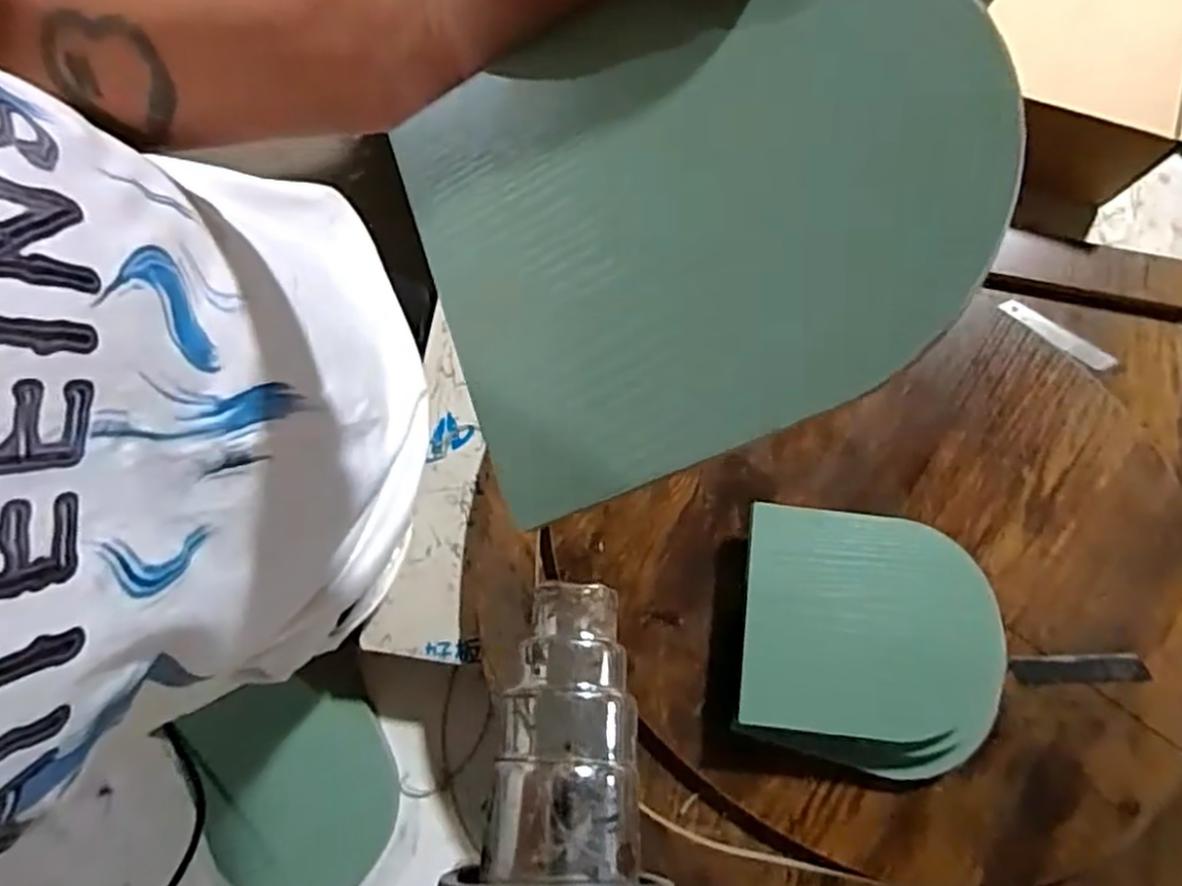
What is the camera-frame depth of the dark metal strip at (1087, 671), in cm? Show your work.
Edge pixels: (1007, 673), (1147, 667)
Physical span across the view ~ 10.2 cm
Apparent span = sqrt((1147 - 1007)**2 + (673 - 667)**2) = 140 px
Focal length ~ 760 px
Depth = focal length * physical span / apparent span = 760 * 10.2 / 140 = 55.4 cm
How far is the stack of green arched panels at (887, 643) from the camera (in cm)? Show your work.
Edge pixels: (871, 515), (871, 776)
Physical span across the view ~ 18.4 cm
Apparent span = 776 - 515 = 261 px
Depth = focal length * physical span / apparent span = 760 * 18.4 / 261 = 53.6 cm
